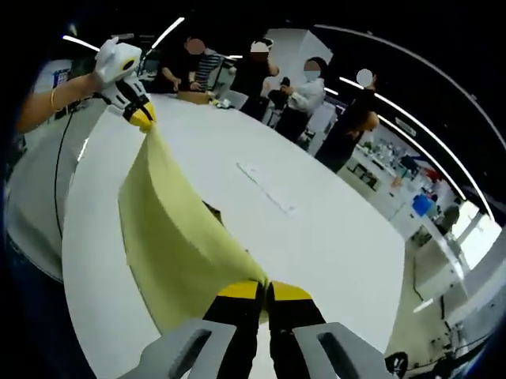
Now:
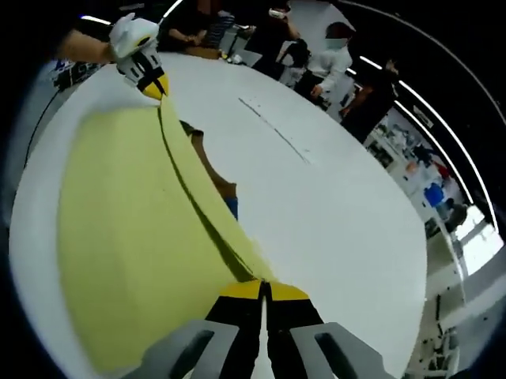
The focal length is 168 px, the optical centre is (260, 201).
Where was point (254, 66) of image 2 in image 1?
[241, 109]
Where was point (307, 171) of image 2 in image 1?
[290, 225]
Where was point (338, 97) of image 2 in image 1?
[322, 125]
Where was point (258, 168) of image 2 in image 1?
[258, 229]
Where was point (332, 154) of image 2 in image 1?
[309, 203]
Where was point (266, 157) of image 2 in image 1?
[262, 220]
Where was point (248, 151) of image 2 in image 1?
[250, 217]
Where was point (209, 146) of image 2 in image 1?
[226, 217]
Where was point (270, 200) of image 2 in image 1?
[267, 250]
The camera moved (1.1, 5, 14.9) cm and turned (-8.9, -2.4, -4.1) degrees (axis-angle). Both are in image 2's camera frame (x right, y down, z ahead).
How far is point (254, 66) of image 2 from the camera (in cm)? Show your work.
Match in image 1: (241, 109)
Lens distortion: too large to triangulate
Depth by eye ≈ 116.7 cm
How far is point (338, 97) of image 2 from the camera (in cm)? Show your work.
Match in image 1: (322, 125)
Lens distortion: too large to triangulate
Depth by eye ≈ 183.0 cm
